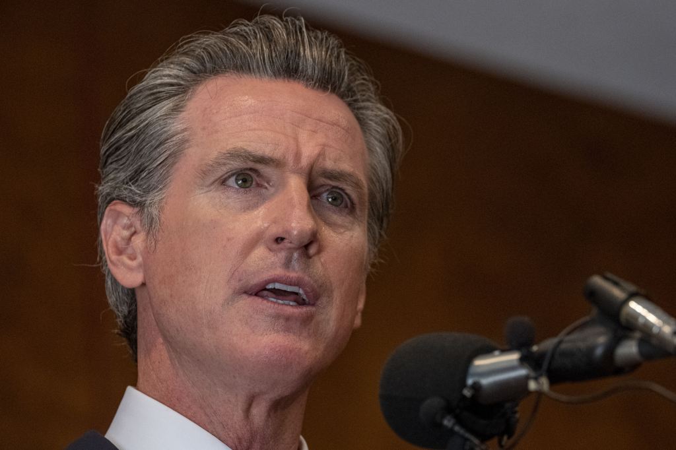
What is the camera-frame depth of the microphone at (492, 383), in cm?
309.1
